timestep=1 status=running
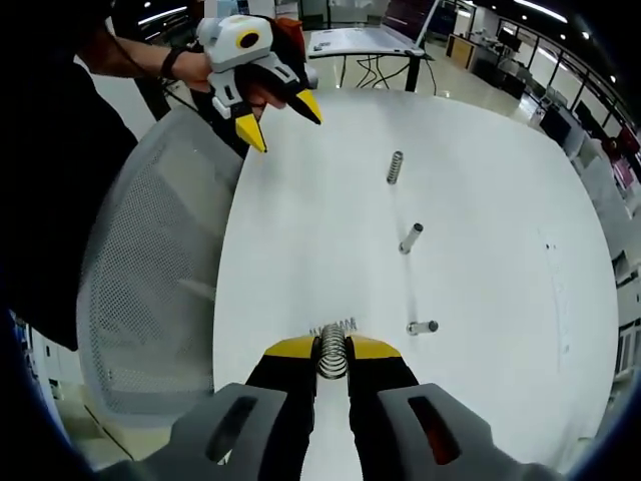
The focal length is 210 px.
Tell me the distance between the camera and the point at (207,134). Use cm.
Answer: 28.4 cm
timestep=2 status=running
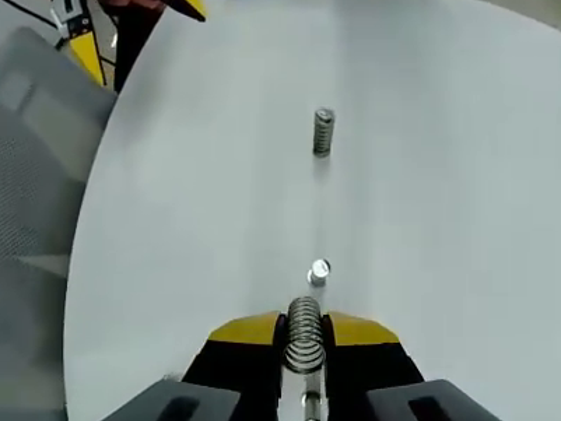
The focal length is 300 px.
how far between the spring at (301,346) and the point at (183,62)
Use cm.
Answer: 34.9 cm
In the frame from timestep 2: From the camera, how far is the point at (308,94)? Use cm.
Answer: 29.3 cm
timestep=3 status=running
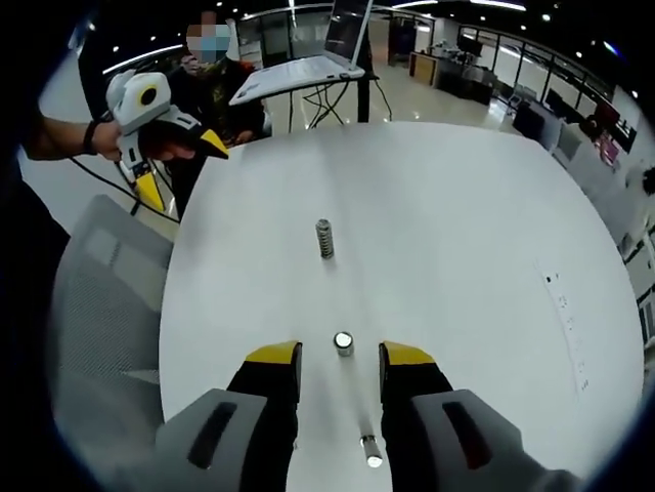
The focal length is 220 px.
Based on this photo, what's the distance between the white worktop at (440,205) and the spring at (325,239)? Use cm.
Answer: 20.1 cm
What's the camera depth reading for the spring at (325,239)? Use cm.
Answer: 23.1 cm
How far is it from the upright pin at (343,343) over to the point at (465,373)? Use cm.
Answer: 15.0 cm
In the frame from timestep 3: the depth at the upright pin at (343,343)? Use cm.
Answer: 15.3 cm
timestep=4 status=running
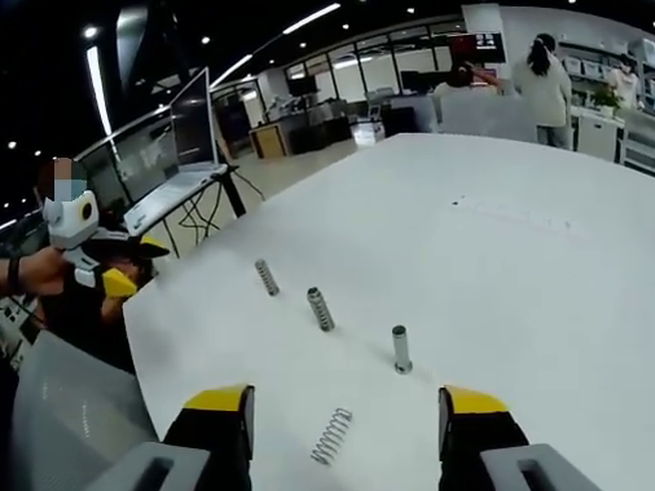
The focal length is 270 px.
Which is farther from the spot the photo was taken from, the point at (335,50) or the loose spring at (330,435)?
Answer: the point at (335,50)
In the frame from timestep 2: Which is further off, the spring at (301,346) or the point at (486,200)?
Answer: the point at (486,200)
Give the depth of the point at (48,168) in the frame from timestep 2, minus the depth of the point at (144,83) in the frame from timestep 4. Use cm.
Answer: -369.2 cm
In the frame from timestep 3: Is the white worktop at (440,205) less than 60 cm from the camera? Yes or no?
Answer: yes
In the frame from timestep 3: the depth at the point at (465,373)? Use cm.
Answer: 17.5 cm
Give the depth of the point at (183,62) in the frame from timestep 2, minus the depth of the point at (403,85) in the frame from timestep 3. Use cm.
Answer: -283.6 cm
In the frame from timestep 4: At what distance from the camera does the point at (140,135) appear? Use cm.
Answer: 453.2 cm
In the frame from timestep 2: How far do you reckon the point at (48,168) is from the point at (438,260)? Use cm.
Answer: 41.8 cm
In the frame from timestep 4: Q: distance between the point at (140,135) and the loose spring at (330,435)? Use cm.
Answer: 644.1 cm
